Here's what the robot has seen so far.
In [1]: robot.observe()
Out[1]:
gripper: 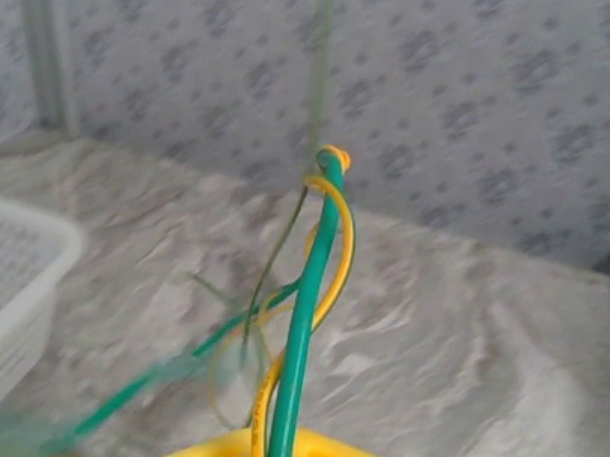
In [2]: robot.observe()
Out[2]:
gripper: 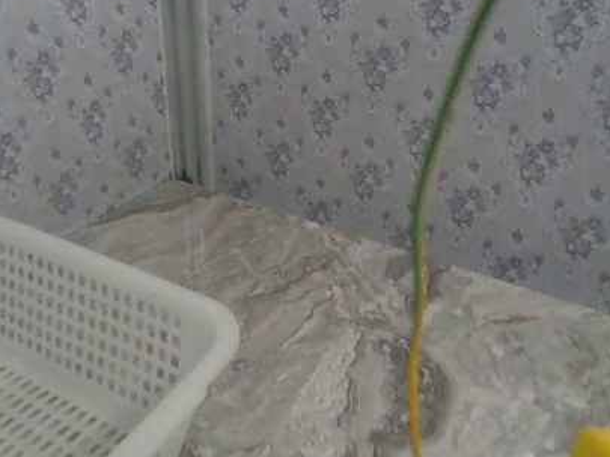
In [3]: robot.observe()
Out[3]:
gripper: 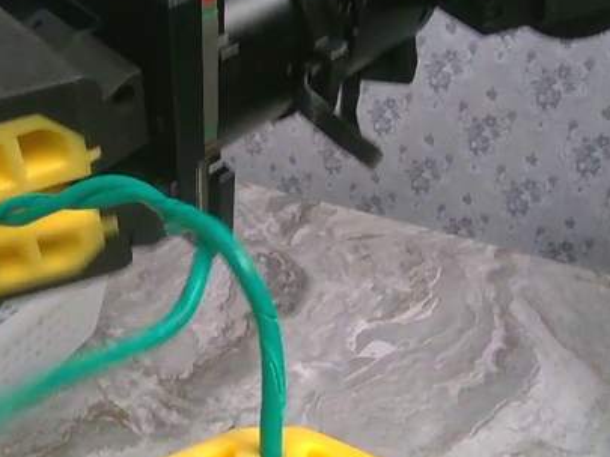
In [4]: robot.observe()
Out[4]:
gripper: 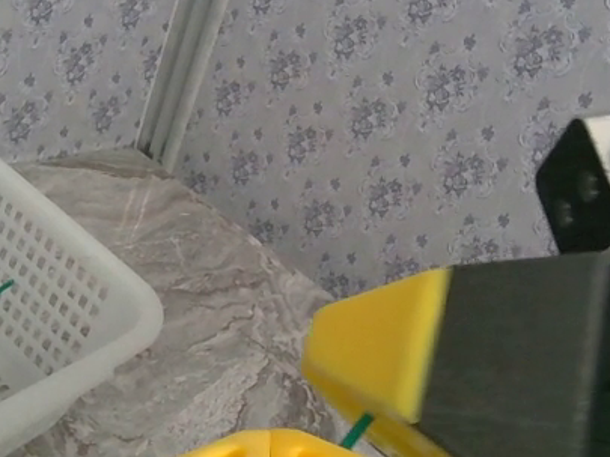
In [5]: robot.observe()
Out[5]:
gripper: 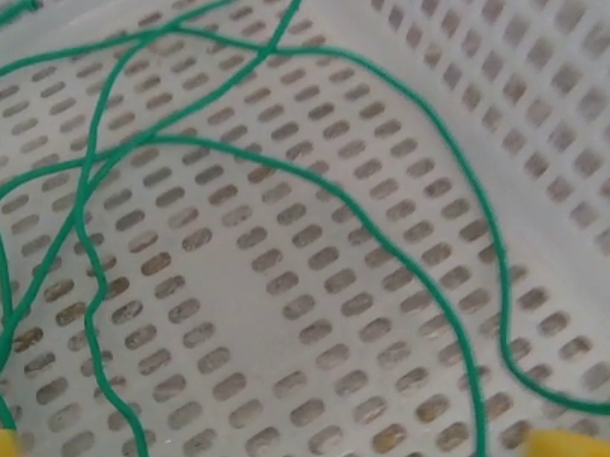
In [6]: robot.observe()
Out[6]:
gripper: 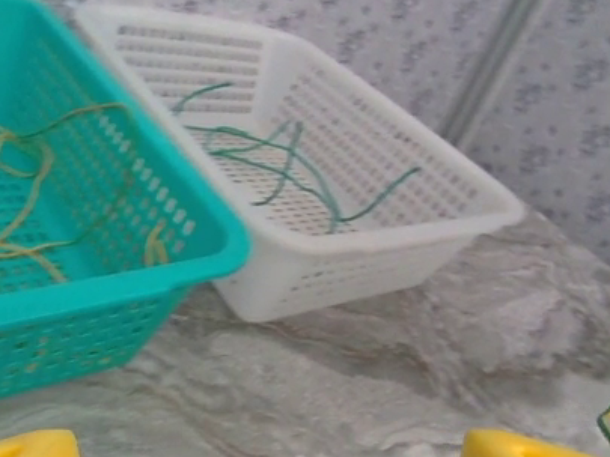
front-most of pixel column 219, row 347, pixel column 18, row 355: pixel column 18, row 355
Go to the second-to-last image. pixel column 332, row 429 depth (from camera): 17.3 centimetres
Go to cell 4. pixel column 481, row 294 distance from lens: 13.4 centimetres
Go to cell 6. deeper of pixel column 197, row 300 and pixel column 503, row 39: pixel column 503, row 39
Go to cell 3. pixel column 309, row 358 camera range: 48.5 centimetres
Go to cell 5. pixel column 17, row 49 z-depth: 22.3 centimetres
